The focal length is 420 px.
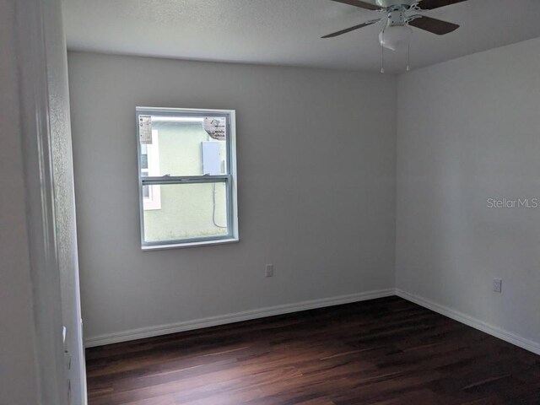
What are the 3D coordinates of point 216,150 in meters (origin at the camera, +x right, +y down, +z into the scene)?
(-0.50, -0.49, 3.93)

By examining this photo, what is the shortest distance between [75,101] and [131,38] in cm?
75

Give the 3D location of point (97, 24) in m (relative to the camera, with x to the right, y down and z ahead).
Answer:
(-1.10, -1.14, 2.69)

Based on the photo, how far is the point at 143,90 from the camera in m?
3.56

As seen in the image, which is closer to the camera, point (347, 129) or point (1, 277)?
point (1, 277)

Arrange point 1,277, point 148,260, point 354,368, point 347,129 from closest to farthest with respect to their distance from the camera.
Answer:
1. point 1,277
2. point 354,368
3. point 148,260
4. point 347,129

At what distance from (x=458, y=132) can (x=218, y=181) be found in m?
2.28

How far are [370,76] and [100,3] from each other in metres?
2.90

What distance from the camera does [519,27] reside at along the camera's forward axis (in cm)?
291

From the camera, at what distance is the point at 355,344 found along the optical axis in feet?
11.6

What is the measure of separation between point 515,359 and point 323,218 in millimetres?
2036

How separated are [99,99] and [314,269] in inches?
102

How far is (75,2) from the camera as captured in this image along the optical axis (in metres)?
2.34

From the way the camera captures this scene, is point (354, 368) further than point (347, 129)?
No

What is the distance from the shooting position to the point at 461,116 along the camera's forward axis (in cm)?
386

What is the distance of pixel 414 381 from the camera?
294cm

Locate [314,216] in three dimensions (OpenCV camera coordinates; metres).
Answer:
(0.45, 0.14, 4.31)

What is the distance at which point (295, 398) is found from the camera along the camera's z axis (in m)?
2.75

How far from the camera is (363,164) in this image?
4492 millimetres

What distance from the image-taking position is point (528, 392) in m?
2.77

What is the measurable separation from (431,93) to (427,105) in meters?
0.13

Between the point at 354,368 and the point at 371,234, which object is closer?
the point at 354,368

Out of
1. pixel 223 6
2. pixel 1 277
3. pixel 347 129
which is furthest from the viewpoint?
pixel 347 129
